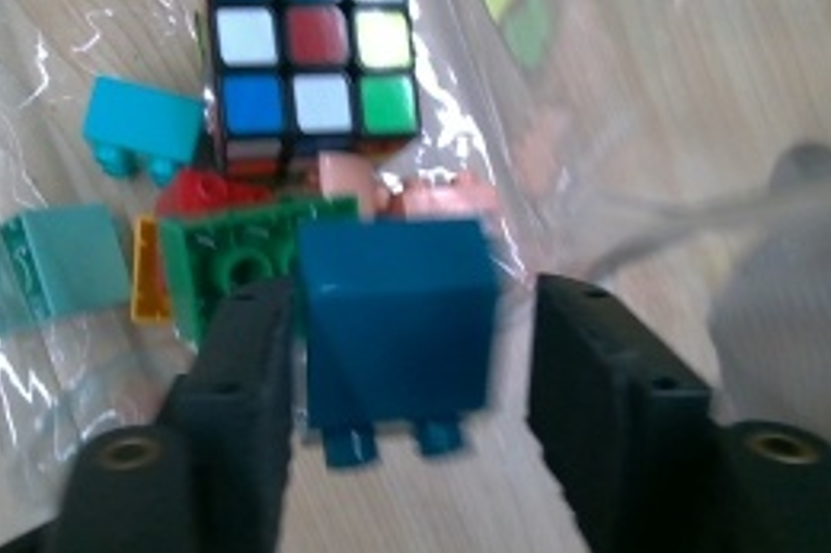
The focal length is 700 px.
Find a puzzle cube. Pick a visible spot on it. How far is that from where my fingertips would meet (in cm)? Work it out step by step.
Where the fingertips would meet: pixel (411, 322), depth ~ 11.2 cm
Puzzle cube: pixel (311, 46), depth ~ 18.6 cm
Forward = object depth - fingertip depth = 18.6 - 11.2 = 7.4 cm
Right of the fingertips ~ -2.1 cm
Down from the fingertips ~ -7.0 cm
Distance = sqrt(forward**2 + right**2 + down**2) = sqrt(7.4**2 + (-2.1)**2 + (-7.0)**2) = 10.4 cm
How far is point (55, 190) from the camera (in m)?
0.225
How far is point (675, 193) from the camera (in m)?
0.275
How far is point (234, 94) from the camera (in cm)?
18.1
